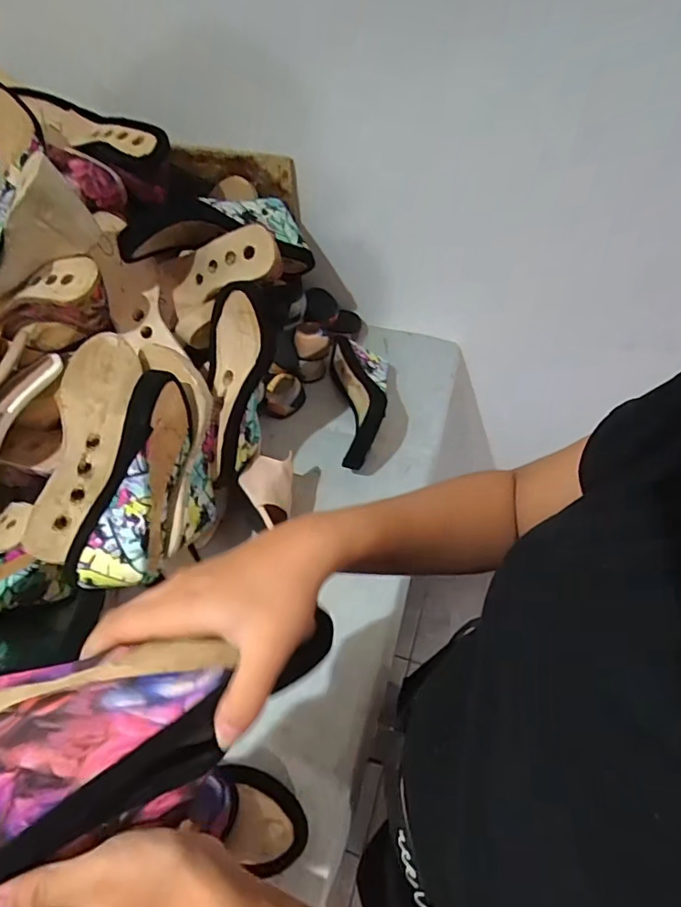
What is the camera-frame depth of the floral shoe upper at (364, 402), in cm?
71.0
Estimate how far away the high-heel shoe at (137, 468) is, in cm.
50.6
